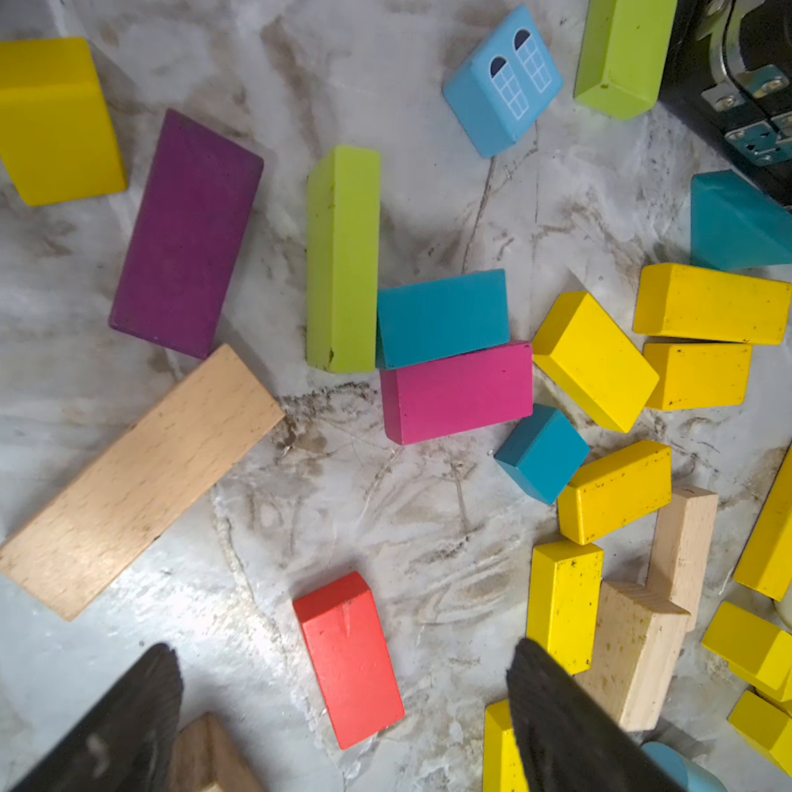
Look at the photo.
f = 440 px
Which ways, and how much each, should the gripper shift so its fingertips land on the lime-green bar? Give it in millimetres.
1 millimeter left, 66 millimeters up and 72 millimeters forward.
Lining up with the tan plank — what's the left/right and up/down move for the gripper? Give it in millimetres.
63 millimeters left and 9 millimeters up.
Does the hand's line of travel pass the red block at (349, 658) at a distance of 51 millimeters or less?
No.
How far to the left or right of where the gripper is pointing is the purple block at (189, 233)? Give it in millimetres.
45 millimeters left.
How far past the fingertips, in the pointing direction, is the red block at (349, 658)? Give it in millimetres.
About 50 millimeters.
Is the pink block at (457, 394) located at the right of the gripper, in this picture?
Yes.
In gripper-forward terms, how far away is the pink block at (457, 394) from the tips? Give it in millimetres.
About 90 millimeters.
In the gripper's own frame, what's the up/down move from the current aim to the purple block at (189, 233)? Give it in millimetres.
73 millimeters up.
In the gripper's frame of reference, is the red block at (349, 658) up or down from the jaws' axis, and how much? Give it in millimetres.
The up/down move of the end effector in its own frame that lines it up with the red block at (349, 658) is 68 millimeters down.
